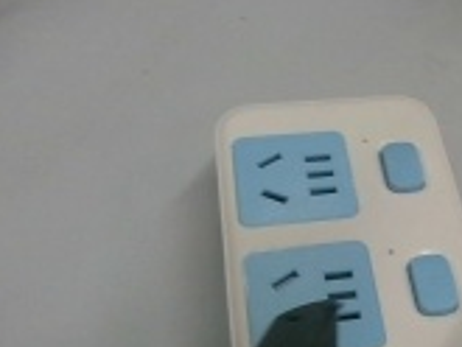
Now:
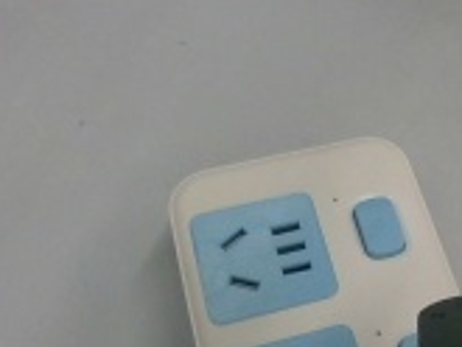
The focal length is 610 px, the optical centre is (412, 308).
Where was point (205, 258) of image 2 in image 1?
[242, 174]
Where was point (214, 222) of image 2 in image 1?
[253, 146]
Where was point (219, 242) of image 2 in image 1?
[256, 162]
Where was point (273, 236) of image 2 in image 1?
[305, 163]
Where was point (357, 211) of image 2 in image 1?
[383, 151]
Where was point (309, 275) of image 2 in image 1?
[333, 198]
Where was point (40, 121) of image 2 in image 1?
[109, 64]
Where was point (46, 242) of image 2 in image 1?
[98, 161]
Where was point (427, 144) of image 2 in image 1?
[453, 123]
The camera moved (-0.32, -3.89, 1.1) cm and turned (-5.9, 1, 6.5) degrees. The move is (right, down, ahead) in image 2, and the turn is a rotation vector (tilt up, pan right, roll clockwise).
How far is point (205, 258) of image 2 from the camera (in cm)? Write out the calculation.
Match in image 1: (242, 174)
Lens distortion: small
Without the rotation = (242, 174) rotated by (5.9, -1, -6.5) degrees = (208, 127)
Disparity in y = 127 - 258 = -131 px
Pixels from centre = 127 - 308 = -181 px
Depth = (focal length * move down - pixels from centre * move ahead) / disparity = (610 * (-3.89) - (-181) * 1.1) / (-131) = (-2372.9 - (-199.1)) / (-131) = -2173.8 / (-131) = 16.6 cm
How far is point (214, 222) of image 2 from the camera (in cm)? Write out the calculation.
Match in image 1: (253, 146)
Lens distortion: small
Without the rotation = (253, 146) rotated by (5.9, -1, -6.5) degrees = (215, 96)
Disparity in y = 96 - 222 = -126 px
Pixels from centre = 96 - 308 = -212 px
Depth = (focal length * move down - pixels from centre * move ahead) / disparity = (610 * (-3.89) - (-212) * 1.1) / (-126) = (-2372.9 - (-233.2)) / (-126) = -2139.7 / (-126) = 17.0 cm
